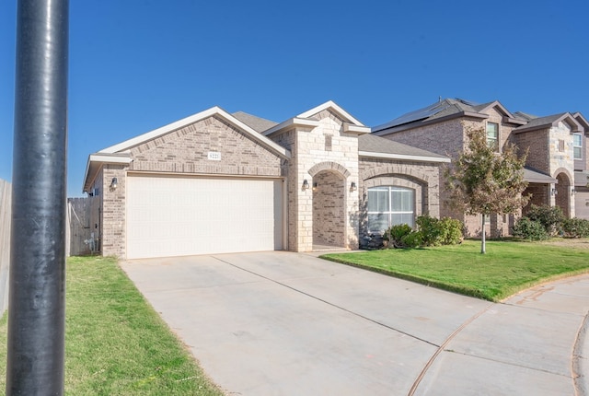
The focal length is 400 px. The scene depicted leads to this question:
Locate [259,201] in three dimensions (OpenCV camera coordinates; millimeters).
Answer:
(-1236, 115, 14180)

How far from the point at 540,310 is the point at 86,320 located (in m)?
7.28

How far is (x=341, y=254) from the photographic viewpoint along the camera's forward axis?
12883mm

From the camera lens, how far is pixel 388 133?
24469 mm

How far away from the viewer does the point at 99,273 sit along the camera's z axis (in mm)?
9383

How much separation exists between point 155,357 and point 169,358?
0.15m

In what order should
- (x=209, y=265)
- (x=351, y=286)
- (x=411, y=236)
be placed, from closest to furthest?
(x=351, y=286)
(x=209, y=265)
(x=411, y=236)

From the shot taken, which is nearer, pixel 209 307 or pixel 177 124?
pixel 209 307

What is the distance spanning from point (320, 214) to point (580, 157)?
18.8 m

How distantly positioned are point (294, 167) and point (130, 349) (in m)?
10.1

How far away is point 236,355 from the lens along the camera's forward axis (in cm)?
460

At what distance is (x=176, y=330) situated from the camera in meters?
5.46

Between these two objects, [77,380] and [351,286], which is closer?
[77,380]

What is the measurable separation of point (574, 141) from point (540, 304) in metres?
22.1

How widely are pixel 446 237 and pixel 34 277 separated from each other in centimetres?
1546

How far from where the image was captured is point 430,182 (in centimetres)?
1734

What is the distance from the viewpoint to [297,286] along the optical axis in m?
8.41

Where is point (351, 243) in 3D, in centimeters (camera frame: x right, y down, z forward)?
(215, 173, 1505)

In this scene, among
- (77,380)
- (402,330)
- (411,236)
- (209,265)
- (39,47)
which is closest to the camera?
(39,47)

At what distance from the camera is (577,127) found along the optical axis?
23484 mm

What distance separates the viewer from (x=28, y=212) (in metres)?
1.81

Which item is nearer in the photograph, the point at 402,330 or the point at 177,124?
the point at 402,330

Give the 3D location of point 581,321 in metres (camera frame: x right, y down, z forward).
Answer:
(4.46, 1.92, 6.16)
